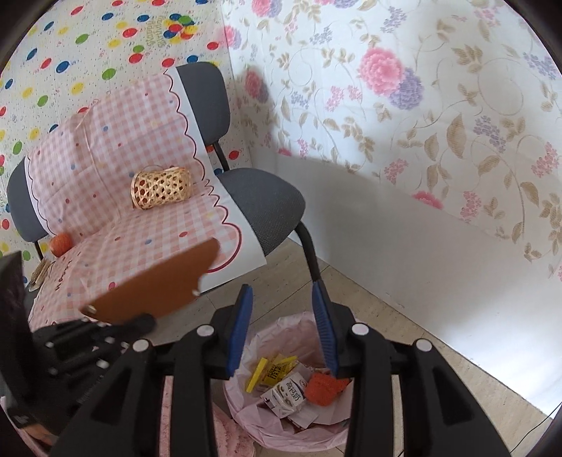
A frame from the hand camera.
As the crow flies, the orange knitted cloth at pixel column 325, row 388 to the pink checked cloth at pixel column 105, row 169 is 0.74m.
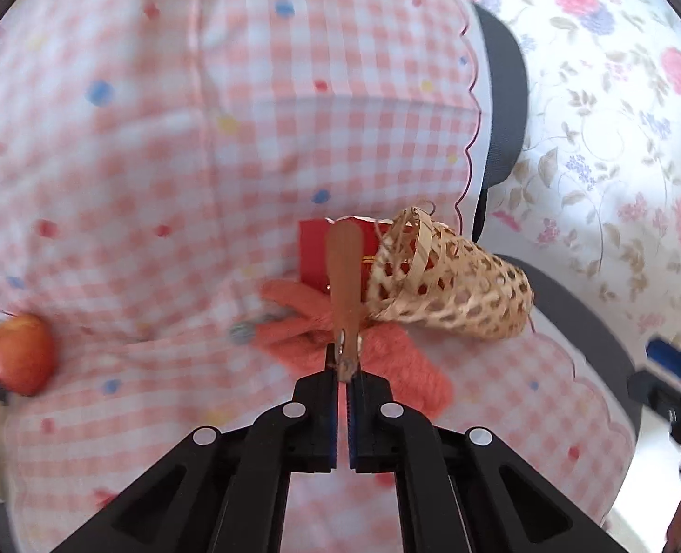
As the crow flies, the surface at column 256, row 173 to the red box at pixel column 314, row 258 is 0.09m.
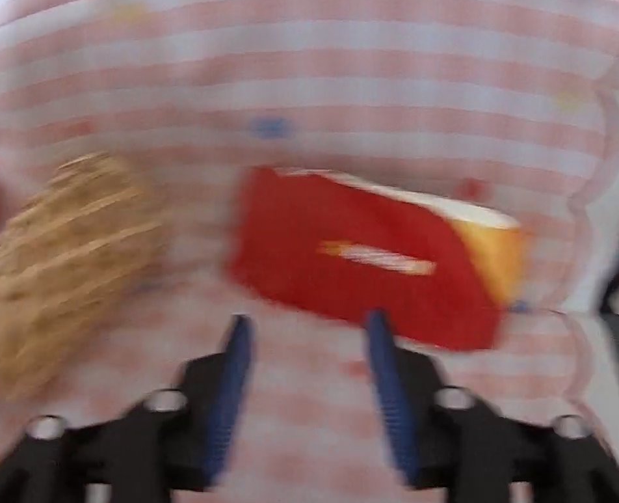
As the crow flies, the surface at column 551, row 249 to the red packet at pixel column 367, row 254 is 0.13m.
